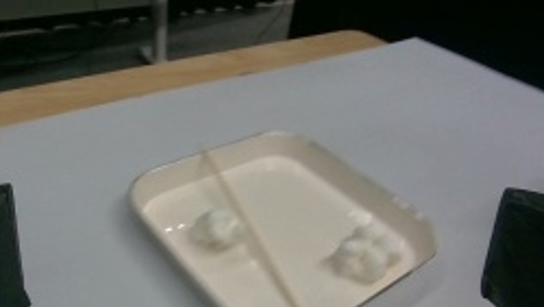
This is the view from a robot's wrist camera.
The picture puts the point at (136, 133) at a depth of 370 millimeters.
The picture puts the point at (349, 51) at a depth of 629 millimeters.
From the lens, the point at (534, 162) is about 427 millimeters away.
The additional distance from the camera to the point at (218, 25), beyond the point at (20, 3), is 821 millimeters.
